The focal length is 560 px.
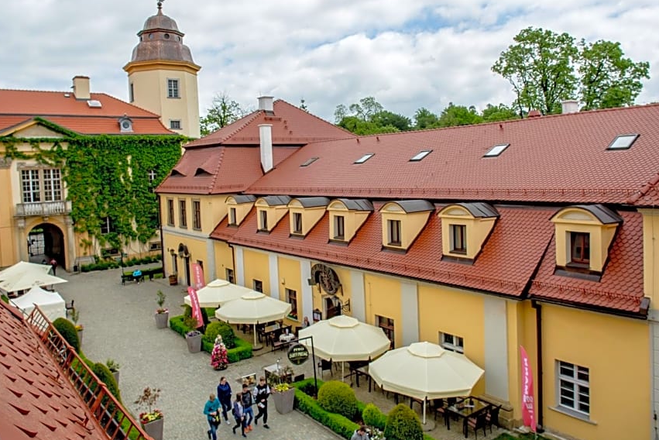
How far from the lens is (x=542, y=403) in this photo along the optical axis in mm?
13950

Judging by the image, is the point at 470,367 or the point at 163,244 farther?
the point at 163,244

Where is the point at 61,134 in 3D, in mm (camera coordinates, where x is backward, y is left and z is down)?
(-37008, 17750, -5668)

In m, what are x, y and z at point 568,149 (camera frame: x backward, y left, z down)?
(-16.68, -6.99, -2.07)

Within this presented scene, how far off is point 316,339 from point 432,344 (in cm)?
375

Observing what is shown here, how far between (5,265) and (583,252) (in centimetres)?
3398

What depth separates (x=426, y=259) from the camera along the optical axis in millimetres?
16820

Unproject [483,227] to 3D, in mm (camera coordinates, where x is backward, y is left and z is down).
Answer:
(-15716, -4256, 204)

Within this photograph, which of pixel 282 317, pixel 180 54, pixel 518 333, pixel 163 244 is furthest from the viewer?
pixel 180 54

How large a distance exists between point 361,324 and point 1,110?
31.0 m

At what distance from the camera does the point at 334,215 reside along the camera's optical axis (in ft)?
68.4

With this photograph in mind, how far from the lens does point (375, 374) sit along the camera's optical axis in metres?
14.6

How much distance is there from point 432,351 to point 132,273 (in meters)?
24.7

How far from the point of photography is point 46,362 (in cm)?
642

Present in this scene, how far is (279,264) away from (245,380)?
7679 mm

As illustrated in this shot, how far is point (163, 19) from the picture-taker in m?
43.4

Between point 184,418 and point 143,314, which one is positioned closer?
point 184,418

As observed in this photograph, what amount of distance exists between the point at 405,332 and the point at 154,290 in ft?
60.0

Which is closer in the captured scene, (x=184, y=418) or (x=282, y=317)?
(x=184, y=418)

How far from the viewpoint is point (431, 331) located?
16.5 metres

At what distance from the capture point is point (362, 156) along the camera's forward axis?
24519 millimetres

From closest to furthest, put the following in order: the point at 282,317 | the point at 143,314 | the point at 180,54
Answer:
1. the point at 282,317
2. the point at 143,314
3. the point at 180,54

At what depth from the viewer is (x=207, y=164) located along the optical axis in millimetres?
29676
